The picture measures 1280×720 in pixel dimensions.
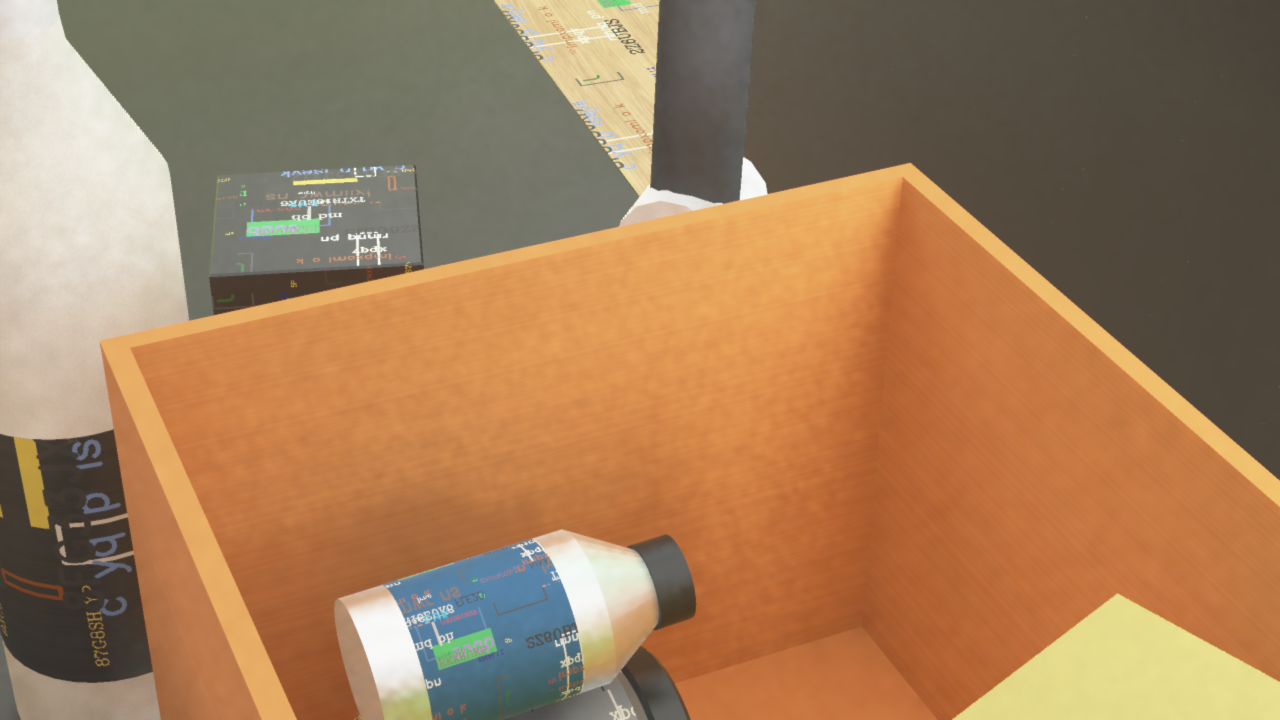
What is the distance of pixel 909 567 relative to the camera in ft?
2.71

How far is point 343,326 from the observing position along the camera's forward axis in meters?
0.69

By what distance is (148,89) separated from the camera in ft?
4.28

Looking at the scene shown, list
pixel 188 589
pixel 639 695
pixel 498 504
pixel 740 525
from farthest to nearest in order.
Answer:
pixel 740 525, pixel 498 504, pixel 639 695, pixel 188 589

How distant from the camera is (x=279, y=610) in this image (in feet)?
2.44

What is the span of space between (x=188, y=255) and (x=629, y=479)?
443mm

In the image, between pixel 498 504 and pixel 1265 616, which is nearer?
pixel 1265 616

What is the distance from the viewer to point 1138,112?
129.4 centimetres

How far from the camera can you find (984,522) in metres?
0.76

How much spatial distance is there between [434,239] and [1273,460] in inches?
20.04

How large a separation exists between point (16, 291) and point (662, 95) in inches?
11.80

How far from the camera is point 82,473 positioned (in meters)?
0.74

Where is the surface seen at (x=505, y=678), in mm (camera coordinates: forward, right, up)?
(661, -43, -101)

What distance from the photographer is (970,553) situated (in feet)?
2.55

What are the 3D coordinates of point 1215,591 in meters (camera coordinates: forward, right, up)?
(0.638, 0.177, -0.071)

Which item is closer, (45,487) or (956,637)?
(45,487)

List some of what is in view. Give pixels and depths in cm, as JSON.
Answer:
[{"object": "bottle", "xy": [509, 627], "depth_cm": 66.0}]

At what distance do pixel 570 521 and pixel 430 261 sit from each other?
0.38 meters
